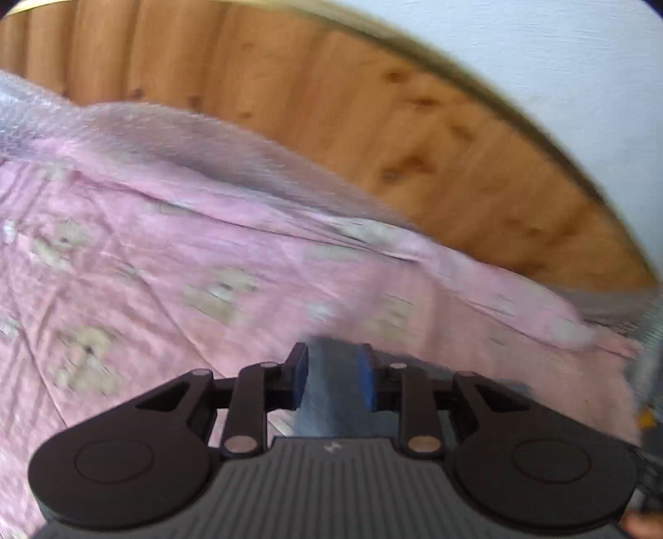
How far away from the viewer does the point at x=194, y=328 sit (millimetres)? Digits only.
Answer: 211
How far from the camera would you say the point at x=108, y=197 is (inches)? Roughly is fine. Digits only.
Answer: 9
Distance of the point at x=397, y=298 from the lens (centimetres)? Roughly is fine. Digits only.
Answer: 31
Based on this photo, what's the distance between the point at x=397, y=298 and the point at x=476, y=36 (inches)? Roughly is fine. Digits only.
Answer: 11
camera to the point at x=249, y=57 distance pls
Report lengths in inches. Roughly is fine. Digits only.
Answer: 8
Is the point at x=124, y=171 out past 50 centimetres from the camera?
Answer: Nope
